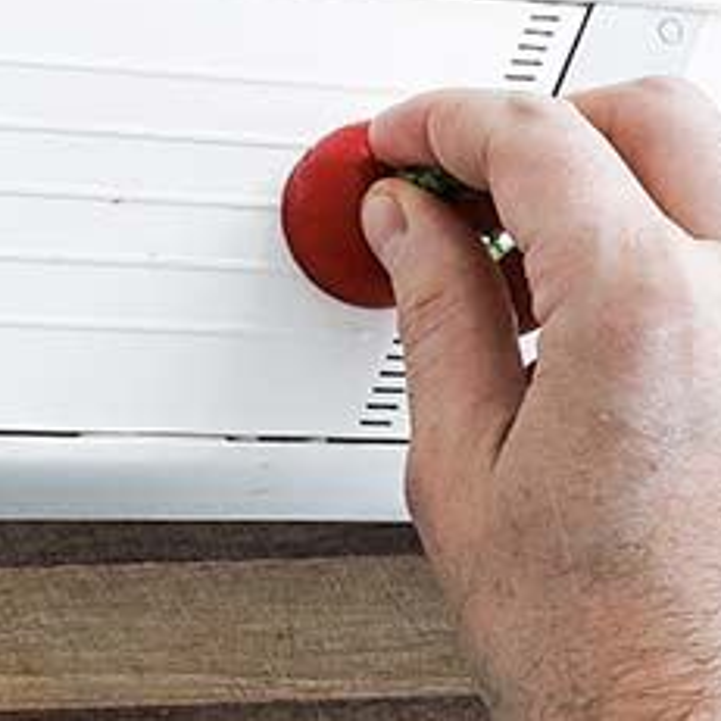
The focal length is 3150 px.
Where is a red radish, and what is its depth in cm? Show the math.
Location: (335, 220)
Opposite edges: (329, 135), (344, 301)
Size in pixels = sqrt((344 - 329)**2 + (301 - 135)**2) = 167 px
Real size ~ 3.7 cm
Distance from the camera = focal length * real size / size in pixels = 3150 * 3.7 / 167 = 69.8 cm
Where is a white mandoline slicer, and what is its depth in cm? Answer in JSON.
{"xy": [129, 191], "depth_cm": 72.4}
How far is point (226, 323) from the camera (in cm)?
72.4
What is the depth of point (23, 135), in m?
0.724
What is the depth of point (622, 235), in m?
0.629
